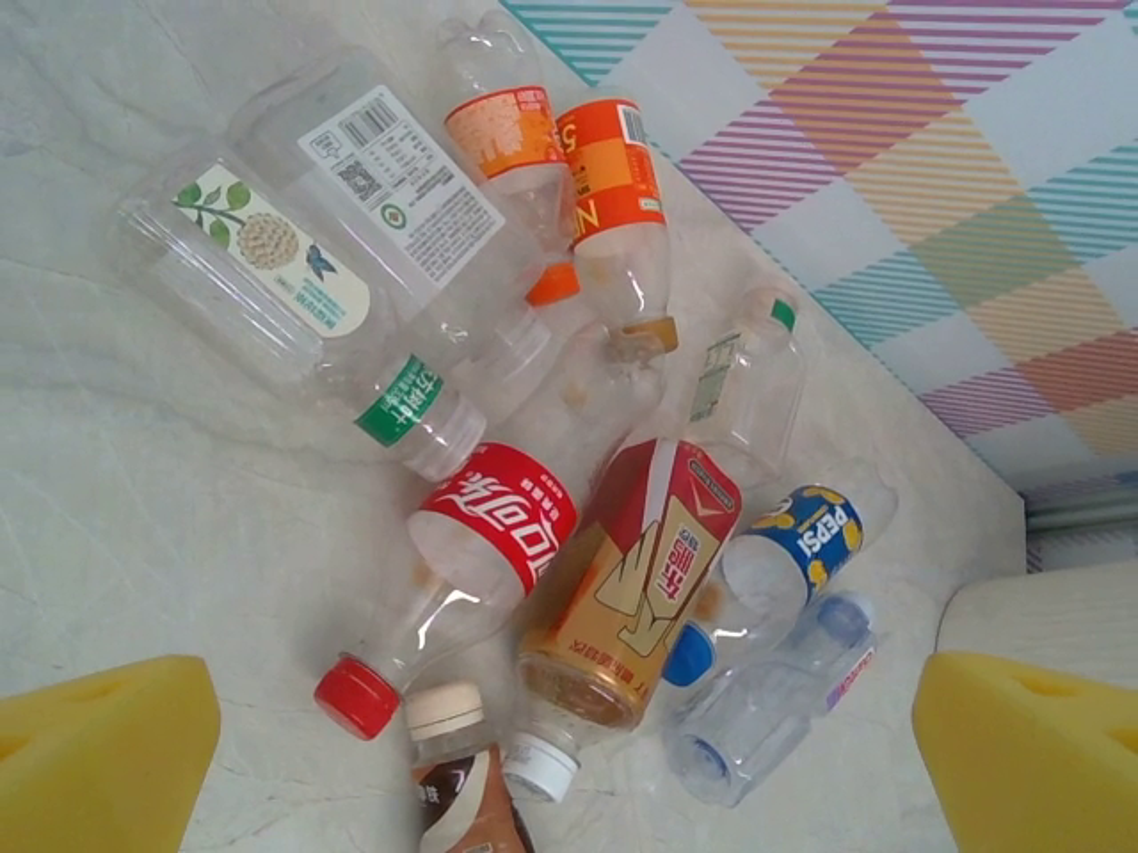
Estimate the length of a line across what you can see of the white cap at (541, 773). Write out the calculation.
True size ≈ 2.9 cm
Opposite edges: (506, 756), (568, 787)
Size in the image = √((568 − 506)² + (787 − 756)²) = 69 px
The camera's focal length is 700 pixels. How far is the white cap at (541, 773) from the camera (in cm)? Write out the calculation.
Distance from the camera = focal length × true size / size in the image = 700 × 2.9 / 69 = 29.4 cm
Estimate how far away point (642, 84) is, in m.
0.503
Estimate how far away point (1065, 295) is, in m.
0.550
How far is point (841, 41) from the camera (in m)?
0.441
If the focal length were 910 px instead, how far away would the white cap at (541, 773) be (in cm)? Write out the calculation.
Distance from the camera = focal length × true size / size in the image = 910 × 2.9 / 69 = 38.2 cm
